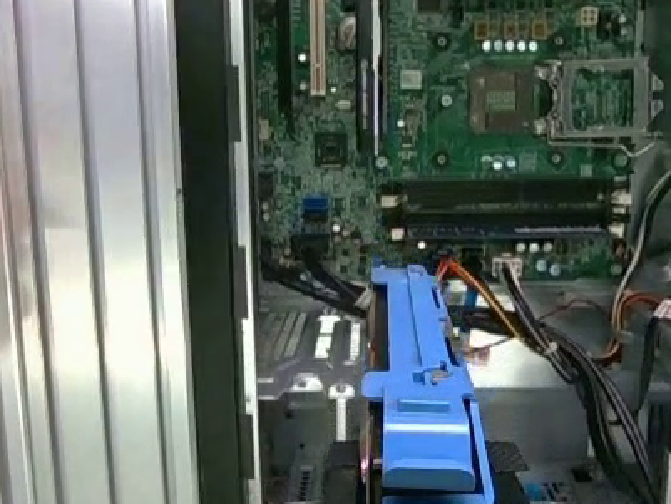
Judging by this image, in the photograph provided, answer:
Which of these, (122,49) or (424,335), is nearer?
(424,335)

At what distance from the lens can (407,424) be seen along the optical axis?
0.139 metres

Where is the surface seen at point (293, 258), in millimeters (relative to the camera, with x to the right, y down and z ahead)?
(-27, 4, 436)

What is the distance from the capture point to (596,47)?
1.333 ft

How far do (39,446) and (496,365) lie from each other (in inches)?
13.15

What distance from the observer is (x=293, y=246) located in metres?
0.433

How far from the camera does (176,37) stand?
267mm

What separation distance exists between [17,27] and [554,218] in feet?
1.231

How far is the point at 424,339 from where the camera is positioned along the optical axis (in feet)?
0.651

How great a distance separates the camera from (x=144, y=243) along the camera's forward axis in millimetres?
465

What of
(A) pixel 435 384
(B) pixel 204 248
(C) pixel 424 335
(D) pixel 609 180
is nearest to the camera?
(A) pixel 435 384

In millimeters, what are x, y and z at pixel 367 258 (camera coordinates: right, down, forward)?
(22, 4, 440)

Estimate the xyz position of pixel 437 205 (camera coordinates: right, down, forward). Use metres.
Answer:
(0.066, -0.030, 0.426)

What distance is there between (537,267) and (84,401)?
0.331 meters

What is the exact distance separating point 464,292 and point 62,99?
0.294 metres

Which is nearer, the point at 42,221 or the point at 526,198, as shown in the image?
the point at 526,198

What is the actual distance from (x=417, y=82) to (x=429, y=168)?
0.181ft

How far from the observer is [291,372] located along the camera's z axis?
0.336 m

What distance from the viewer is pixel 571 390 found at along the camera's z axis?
471 millimetres

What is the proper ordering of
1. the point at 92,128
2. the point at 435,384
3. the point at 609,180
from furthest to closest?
the point at 92,128
the point at 609,180
the point at 435,384

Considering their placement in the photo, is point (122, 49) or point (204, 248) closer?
point (204, 248)

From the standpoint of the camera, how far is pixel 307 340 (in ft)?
1.262

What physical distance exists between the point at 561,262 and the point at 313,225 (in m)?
0.165
